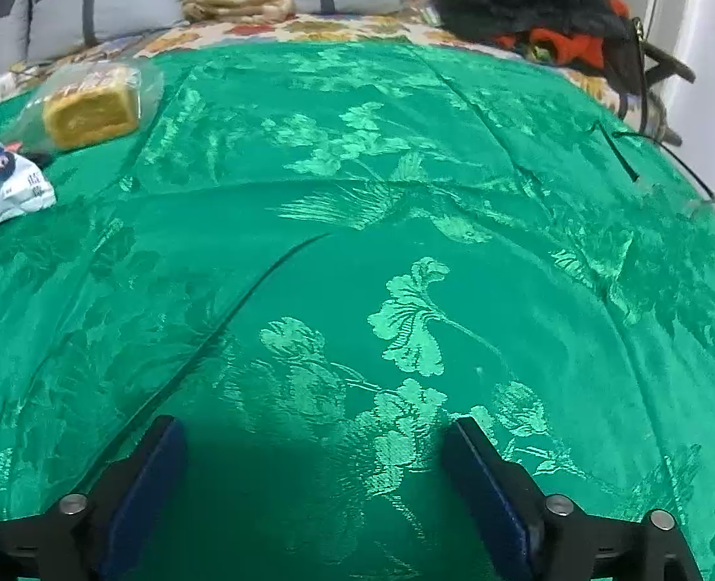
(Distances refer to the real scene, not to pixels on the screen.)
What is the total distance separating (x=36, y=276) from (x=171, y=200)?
82 millimetres

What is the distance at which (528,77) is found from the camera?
0.42 meters

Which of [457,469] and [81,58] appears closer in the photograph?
[457,469]

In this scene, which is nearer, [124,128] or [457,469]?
[457,469]

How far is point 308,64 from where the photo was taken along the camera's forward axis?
1.161 ft

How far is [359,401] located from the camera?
126mm

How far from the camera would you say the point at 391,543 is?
0.316 ft

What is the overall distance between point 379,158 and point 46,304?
0.19m

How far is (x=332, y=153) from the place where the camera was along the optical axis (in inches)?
8.95

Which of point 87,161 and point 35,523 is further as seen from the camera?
point 87,161

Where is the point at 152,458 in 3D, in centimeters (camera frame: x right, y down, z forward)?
(-4.8, 4.0, 8.0)

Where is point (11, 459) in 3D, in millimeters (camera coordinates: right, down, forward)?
(-121, 59, 92)

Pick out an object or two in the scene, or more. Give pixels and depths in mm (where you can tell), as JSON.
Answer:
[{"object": "green cloth", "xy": [381, 252], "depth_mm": 173}, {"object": "clear bag", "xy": [91, 107]}, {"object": "white pouch", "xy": [17, 189], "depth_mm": 173}]

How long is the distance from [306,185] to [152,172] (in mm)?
96

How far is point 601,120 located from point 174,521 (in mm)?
498

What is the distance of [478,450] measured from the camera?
93mm

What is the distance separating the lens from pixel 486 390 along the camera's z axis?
0.13 m

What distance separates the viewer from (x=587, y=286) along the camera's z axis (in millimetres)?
172
